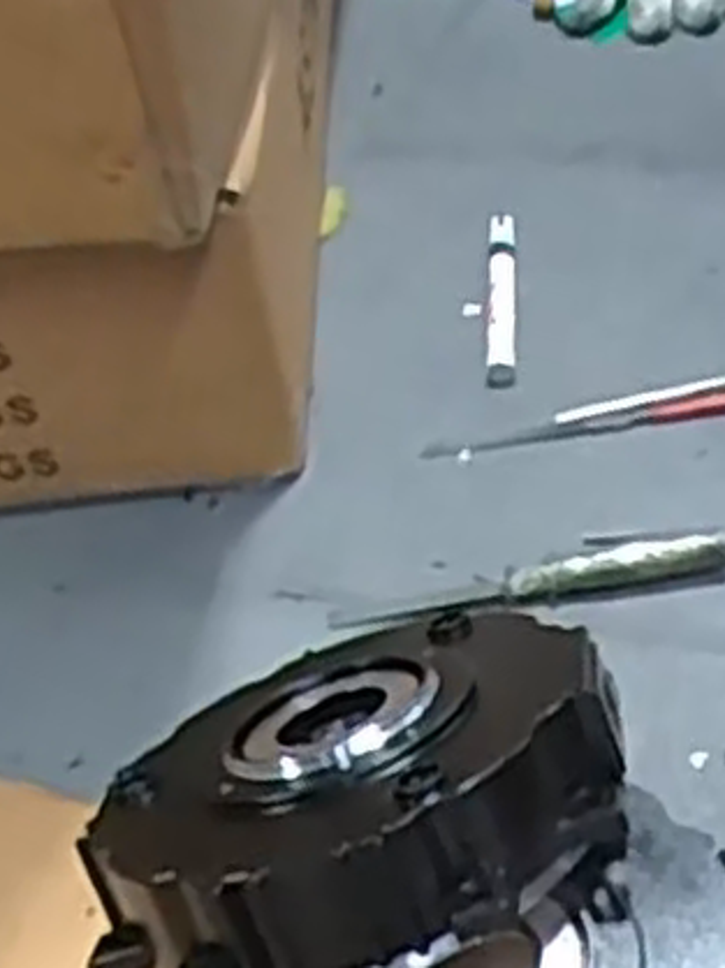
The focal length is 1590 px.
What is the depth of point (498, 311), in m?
0.845
